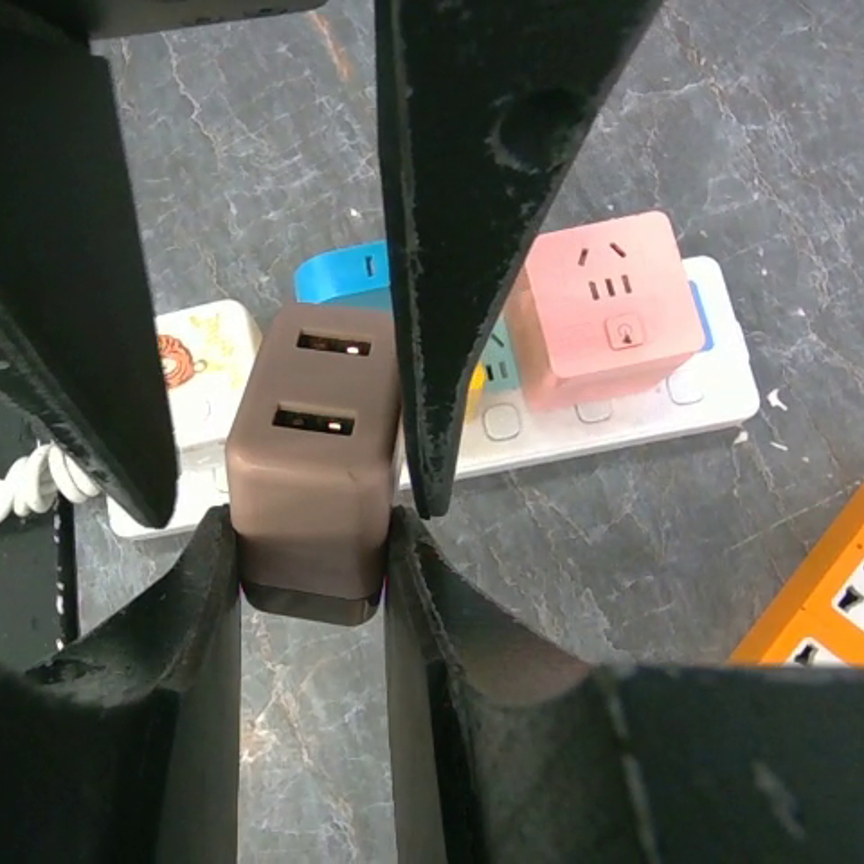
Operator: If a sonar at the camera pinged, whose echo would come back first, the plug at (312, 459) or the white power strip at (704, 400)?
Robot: The plug.
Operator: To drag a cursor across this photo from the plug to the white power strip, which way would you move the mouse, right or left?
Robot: Right.
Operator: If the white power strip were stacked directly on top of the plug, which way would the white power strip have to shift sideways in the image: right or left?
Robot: Left.
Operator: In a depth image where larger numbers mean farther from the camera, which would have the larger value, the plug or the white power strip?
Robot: The white power strip.
